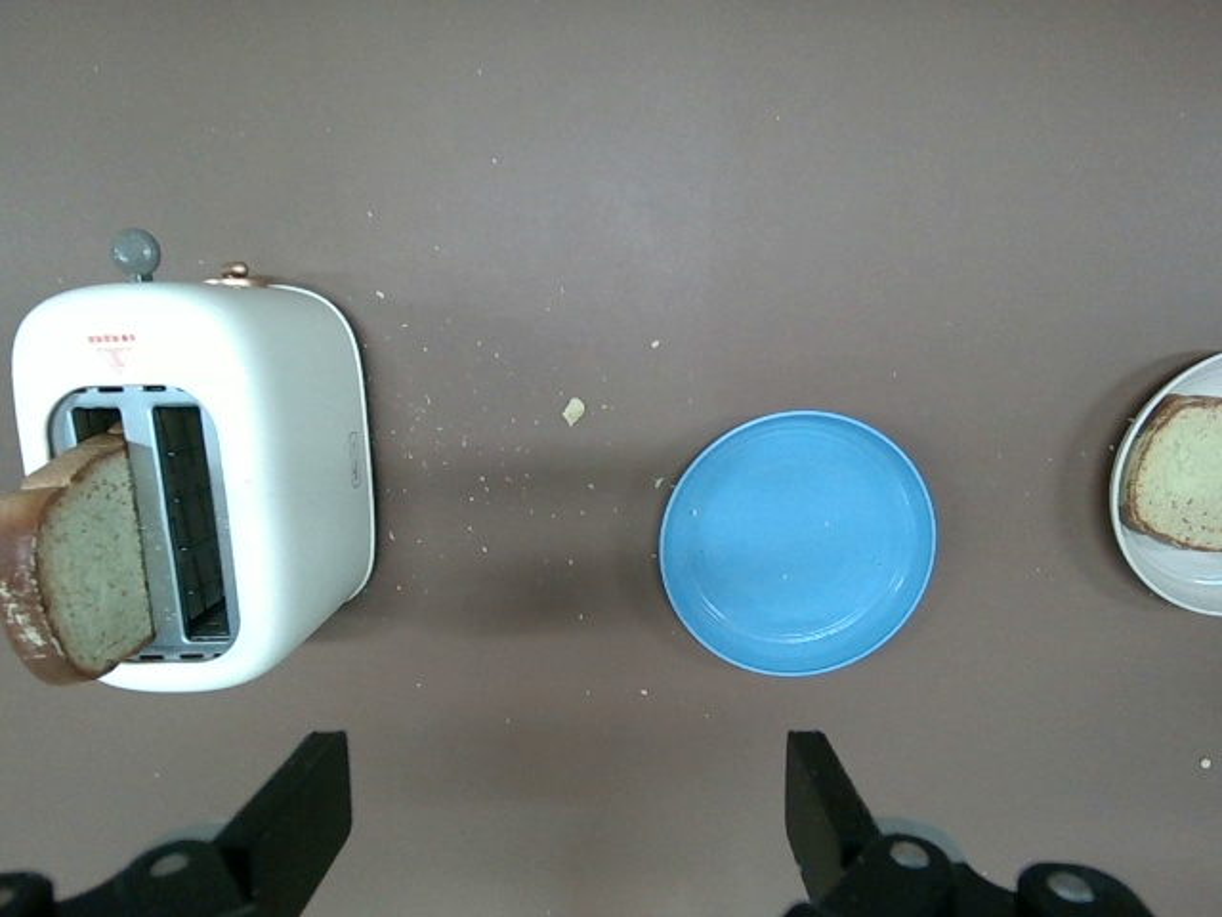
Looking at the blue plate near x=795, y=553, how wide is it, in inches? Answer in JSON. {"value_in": 7.8}
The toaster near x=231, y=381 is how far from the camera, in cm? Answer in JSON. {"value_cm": 37.4}
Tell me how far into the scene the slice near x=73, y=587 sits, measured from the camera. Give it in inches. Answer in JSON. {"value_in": 13.4}
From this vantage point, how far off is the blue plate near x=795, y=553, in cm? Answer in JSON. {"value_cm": 55.1}
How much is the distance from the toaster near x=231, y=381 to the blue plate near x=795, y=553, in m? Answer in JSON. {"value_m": 0.388}
